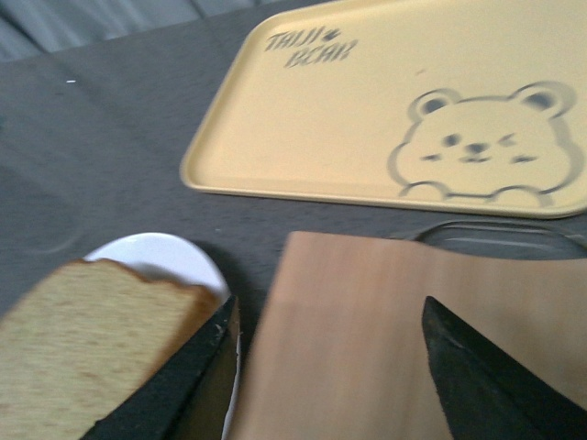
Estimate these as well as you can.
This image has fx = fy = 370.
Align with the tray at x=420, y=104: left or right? Going by the photo, right.
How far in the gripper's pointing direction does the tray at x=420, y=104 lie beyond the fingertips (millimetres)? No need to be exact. Close to 195 millimetres.
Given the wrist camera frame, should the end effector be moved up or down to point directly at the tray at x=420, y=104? That's a move up.
